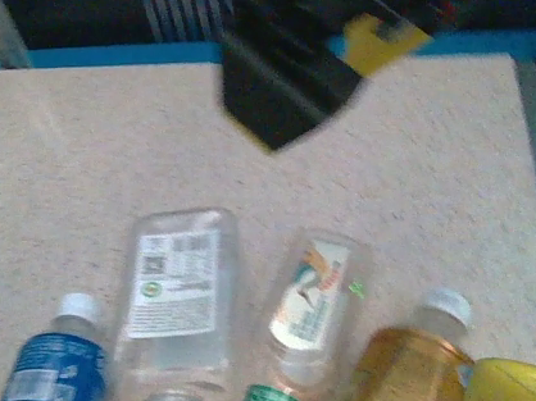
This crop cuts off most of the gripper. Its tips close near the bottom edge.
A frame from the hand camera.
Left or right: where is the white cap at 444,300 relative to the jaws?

That's right.

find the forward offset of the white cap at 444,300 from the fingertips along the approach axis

Roughly 7.0 in.

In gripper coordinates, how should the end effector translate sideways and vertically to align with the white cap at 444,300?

The gripper should go 5.4 in right and 4.7 in down.

